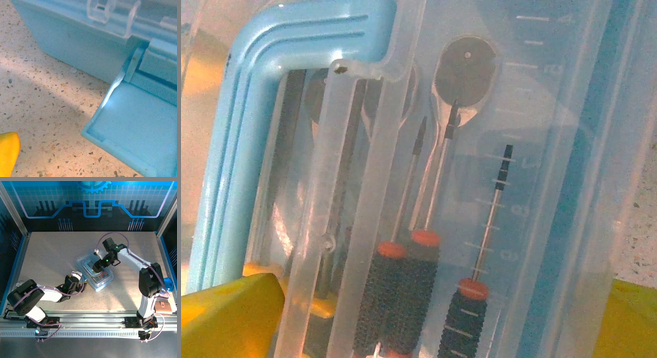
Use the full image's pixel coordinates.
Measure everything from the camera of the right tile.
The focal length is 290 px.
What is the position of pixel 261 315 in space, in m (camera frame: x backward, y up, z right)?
(-0.084, -0.039, -0.046)

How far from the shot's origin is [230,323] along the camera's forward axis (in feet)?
0.232

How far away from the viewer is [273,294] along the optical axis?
0.294 ft

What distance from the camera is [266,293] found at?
86 mm

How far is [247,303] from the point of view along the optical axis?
77mm

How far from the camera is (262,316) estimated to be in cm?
8.4

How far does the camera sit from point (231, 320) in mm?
71

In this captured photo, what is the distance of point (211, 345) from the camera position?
65 mm

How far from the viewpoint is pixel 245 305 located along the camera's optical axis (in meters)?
0.077

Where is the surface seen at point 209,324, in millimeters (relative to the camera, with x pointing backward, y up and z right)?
(-65, -32, -47)
